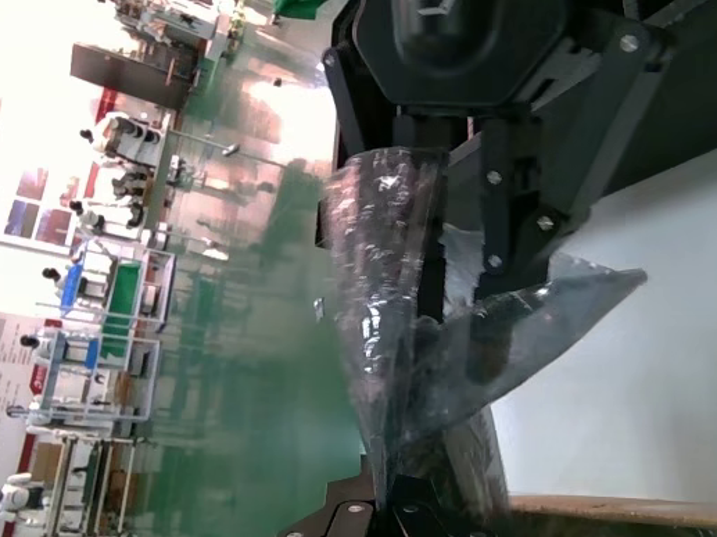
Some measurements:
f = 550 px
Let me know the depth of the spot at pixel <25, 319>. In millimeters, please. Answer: about 6370 mm
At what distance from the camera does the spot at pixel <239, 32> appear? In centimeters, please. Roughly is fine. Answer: about 580 cm
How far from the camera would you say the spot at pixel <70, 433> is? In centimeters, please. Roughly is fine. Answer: about 581 cm
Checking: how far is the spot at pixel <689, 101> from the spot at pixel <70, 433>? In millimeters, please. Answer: about 6661 mm
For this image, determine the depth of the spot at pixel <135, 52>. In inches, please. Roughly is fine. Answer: about 265 in
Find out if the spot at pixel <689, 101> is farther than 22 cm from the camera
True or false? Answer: true
